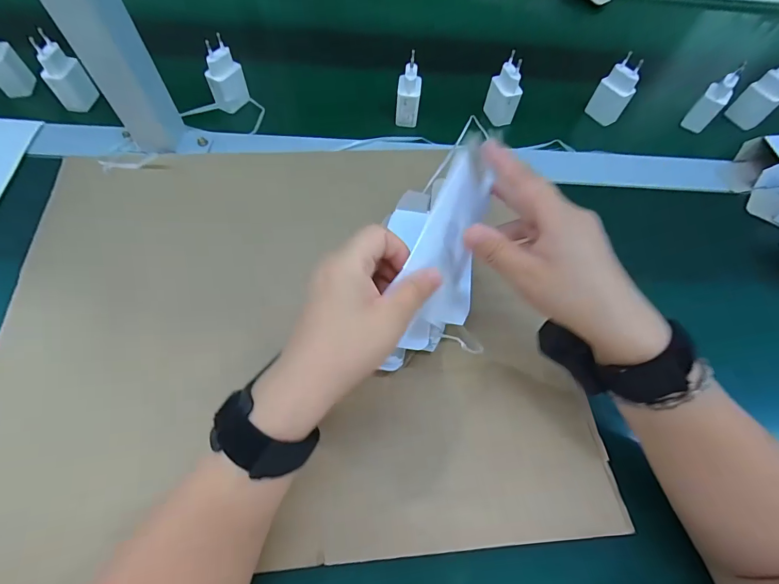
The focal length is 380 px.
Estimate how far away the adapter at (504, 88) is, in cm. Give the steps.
Edges: (515, 51), (492, 125)
Real size ≈ 9.8 cm
Apparent size = √((515 − 492)² + (125 − 51)²) = 77 px
Distance from the camera = focal length × real size ÷ apparent size = 380 × 9.8 ÷ 77 = 48.4 cm
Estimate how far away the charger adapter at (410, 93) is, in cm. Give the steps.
Edges: (413, 49), (405, 127)
Real size ≈ 9.6 cm
Apparent size = √((413 − 405)² + (127 − 49)²) = 78 px
Distance from the camera = focal length × real size ÷ apparent size = 380 × 9.6 ÷ 78 = 46.8 cm
